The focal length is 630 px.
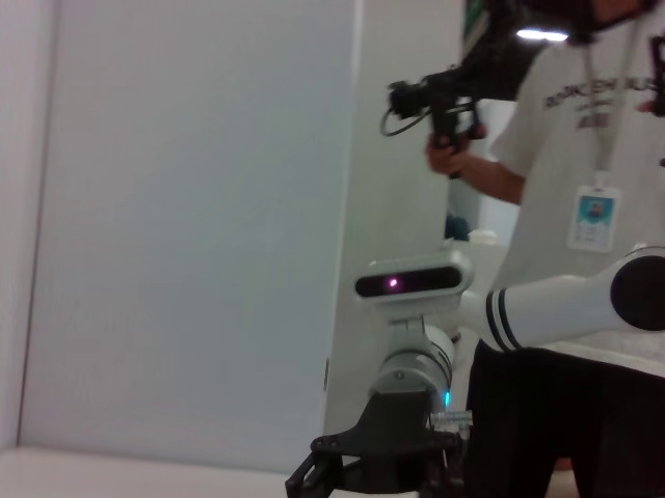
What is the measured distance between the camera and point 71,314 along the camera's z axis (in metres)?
0.835

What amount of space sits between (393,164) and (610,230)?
1.055 m

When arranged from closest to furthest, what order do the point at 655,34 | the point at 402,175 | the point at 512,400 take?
the point at 655,34, the point at 512,400, the point at 402,175

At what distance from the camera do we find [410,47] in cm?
185.0

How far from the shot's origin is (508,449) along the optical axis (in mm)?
1009

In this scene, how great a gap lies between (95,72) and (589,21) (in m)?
0.685

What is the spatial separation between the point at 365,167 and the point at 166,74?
107.0cm

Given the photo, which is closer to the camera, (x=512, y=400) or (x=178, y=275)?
(x=178, y=275)

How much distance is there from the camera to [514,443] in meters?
1.002

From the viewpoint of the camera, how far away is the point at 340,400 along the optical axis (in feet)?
5.711

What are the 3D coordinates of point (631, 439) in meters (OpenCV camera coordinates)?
(0.411, 0.253, 0.860)

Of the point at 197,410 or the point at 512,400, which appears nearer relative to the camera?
the point at 197,410

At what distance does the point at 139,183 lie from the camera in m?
0.826

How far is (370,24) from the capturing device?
1846mm

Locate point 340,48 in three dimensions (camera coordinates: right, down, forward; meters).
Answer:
(0.018, -0.266, 0.826)

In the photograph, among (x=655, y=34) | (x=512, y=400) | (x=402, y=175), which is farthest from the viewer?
(x=402, y=175)

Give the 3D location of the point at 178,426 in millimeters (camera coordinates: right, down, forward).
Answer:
(-196, 232, 843)

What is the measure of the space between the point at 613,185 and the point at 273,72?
468mm

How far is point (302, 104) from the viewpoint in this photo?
2.710 feet

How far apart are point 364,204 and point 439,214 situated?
0.221 metres

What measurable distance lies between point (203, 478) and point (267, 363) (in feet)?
0.531

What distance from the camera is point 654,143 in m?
0.804
